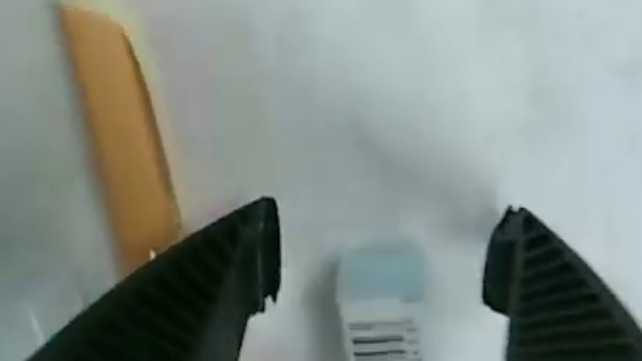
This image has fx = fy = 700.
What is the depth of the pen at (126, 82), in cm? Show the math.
Real size ≈ 1.5 cm
Edges: (76, 95), (154, 76)
Apparent size = √((154 - 76)² + (95 - 76)²) = 80 px
Distance from the camera = focal length × real size / apparent size = 700 × 1.5 / 80 = 13.1 cm
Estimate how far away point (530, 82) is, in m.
0.126
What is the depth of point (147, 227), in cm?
13.5
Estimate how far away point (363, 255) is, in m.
0.136
